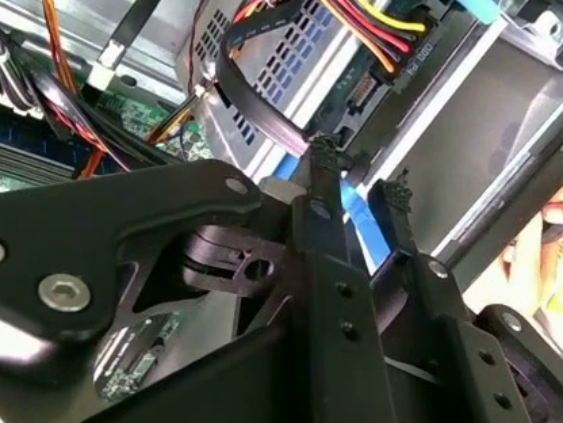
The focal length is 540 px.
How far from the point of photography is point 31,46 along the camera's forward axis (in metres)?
0.273

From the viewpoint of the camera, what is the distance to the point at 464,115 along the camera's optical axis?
250mm

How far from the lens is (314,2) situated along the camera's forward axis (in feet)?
0.651

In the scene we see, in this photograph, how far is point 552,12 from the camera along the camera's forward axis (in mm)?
176

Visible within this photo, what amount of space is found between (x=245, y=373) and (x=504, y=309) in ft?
0.230

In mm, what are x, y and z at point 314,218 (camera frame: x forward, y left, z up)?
(115, -7, -2)

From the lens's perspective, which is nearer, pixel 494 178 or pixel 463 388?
pixel 463 388

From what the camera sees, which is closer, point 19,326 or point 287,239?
point 19,326

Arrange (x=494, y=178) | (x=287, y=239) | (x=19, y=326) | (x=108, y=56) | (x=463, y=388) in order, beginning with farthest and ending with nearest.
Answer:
(x=108, y=56), (x=494, y=178), (x=287, y=239), (x=463, y=388), (x=19, y=326)

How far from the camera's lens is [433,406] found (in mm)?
85

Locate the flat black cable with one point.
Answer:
(253, 107)

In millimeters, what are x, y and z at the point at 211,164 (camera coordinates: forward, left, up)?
(112, 14, 10)

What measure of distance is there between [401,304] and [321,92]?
3.41 inches

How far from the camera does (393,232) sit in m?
0.136

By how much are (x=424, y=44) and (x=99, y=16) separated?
18.8 cm

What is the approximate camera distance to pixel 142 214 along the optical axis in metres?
0.088

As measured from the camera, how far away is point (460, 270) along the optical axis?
8.60 inches

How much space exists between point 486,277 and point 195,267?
0.411 m
